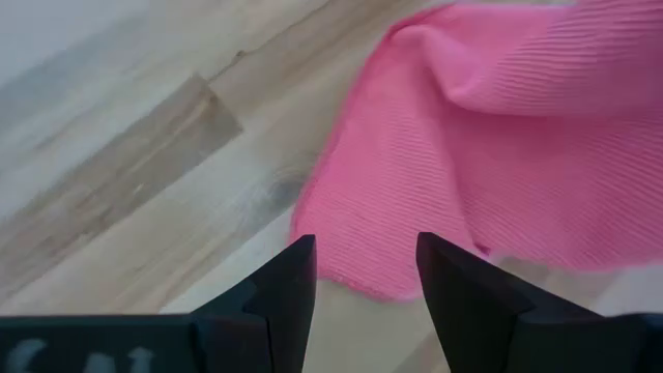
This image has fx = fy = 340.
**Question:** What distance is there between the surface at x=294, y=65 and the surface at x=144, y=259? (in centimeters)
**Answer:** 11.8

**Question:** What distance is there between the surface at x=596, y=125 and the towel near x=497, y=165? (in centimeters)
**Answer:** 3.7

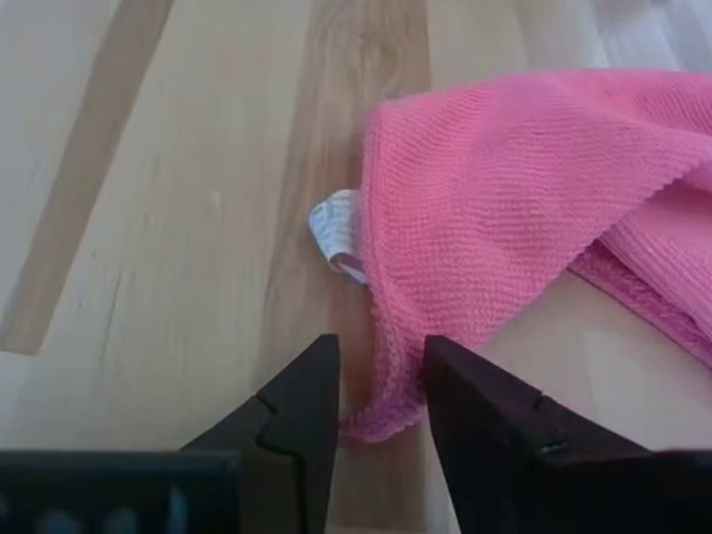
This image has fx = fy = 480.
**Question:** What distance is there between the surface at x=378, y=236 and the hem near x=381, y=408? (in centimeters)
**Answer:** 4.0

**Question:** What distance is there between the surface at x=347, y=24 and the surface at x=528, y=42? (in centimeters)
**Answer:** 8.1

